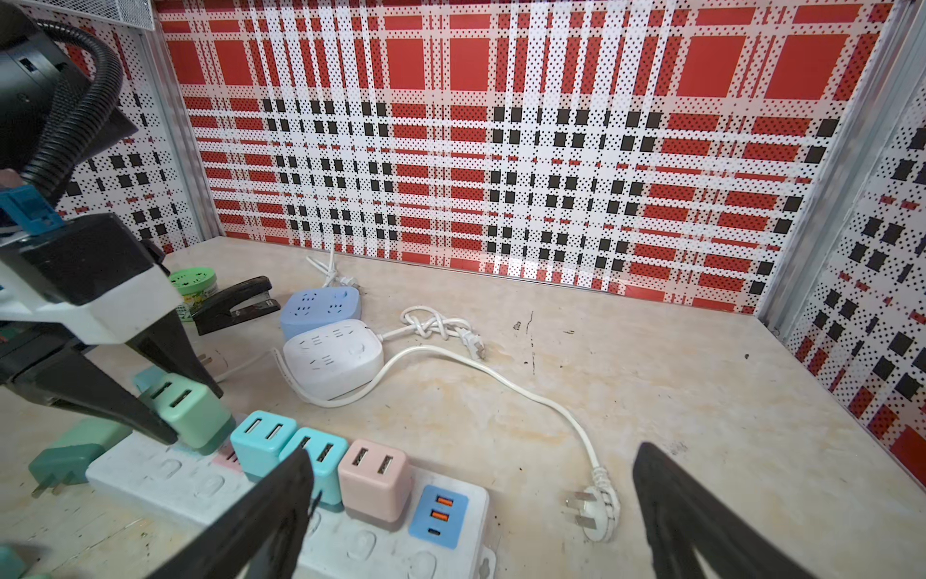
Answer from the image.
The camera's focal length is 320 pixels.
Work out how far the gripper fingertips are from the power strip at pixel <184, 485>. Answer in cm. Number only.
26.7
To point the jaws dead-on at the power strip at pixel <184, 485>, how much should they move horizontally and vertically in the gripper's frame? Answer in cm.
20.6 to the left, then 14.4 down
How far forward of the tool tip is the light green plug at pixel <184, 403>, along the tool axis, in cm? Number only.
9.2
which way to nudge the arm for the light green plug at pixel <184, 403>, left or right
left
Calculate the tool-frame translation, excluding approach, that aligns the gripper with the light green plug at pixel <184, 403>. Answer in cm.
17.9 to the left, then 7.0 down
